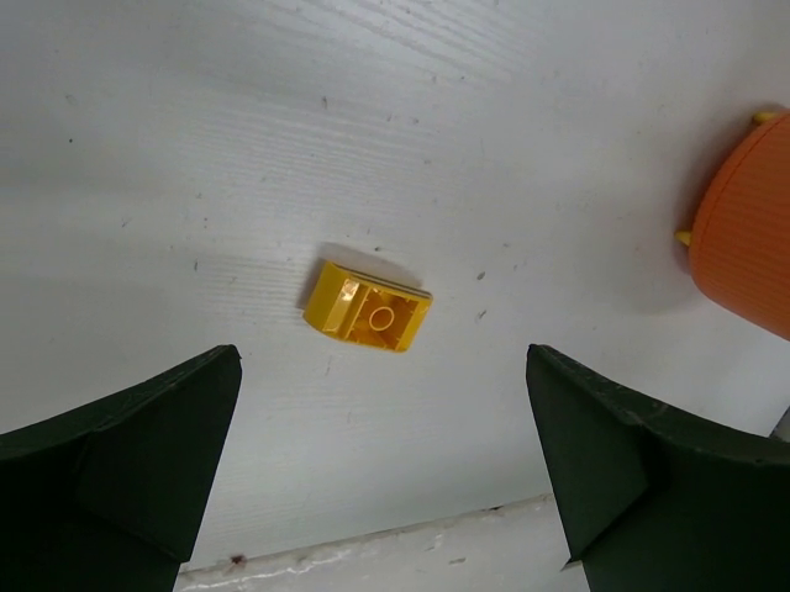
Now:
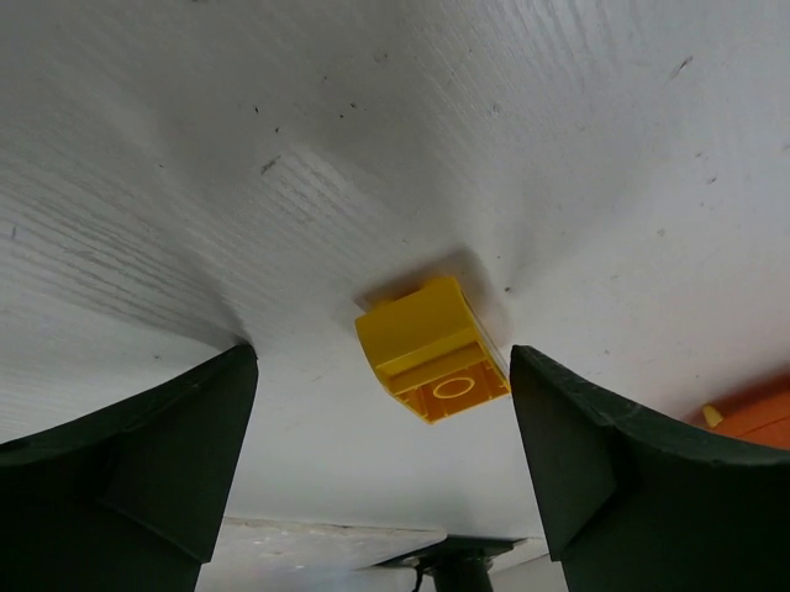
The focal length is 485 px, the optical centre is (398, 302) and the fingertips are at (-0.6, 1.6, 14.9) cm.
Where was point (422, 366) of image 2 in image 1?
[349, 315]
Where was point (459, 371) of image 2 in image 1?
[374, 306]
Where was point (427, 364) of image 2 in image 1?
[348, 311]
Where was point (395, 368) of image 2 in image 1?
[334, 325]
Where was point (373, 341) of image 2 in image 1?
[314, 318]
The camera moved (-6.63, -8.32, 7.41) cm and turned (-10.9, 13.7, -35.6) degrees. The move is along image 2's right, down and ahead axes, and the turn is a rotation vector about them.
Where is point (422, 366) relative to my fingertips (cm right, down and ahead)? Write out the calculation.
In image 1: (349, 315)
Lens distortion: small
Without the rotation = (349, 315) rotated by (10.9, -13.7, 35.6) degrees = (263, 155)
Disparity in y = 155 - 366 = -211 px
Pixels from centre = 155 - 302 = -147 px
Depth = (focal length × move down - pixels from centre × move ahead) / disparity = (485 × (-8.32) - (-147) × 7.41) / (-211) = (-4035.2 - (-1089.27)) / (-211) = -2945.93 / (-211) = 14.0 cm
Right of the camera = (x - centre x) × depth / focal length = (422 - 398) × 14.0 / 485 = 0.7 cm
Down from the camera = (y - centre y) × depth / focal length = (366 - 302) × 14.0 / 485 = 1.8 cm
Offset = (right, down, depth) - fingertips = (0.7, 1.8, 14.0) - (-0.6, 1.6, 14.9) = (1.3, 0.2, -0.9) cm
Between the fingers? yes
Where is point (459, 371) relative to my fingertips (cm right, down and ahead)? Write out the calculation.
In image 1: (374, 306)
Lens distortion: small
Without the rotation = (374, 306) rotated by (10.9, -13.7, 35.6) degrees = (291, 164)
Disparity in y = 164 - 371 = -207 px
Pixels from centre = 164 - 302 = -138 px
Depth = (focal length × move down - pixels from centre × move ahead) / disparity = (485 × (-8.32) - (-138) × 7.41) / (-207) = (-4035.2 - (-1022.58)) / (-207) = -3012.62 / (-207) = 14.6 cm
Right of the camera = (x - centre x) × depth / focal length = (459 - 398) × 14.6 / 485 = 1.8 cm
Down from the camera = (y - centre y) × depth / focal length = (371 - 302) × 14.6 / 485 = 2.1 cm
Offset = (right, down, depth) - fingertips = (1.8, 2.1, 14.6) - (-0.6, 1.6, 14.9) = (2.4, 0.5, -0.3) cm
Between the fingers? maybe
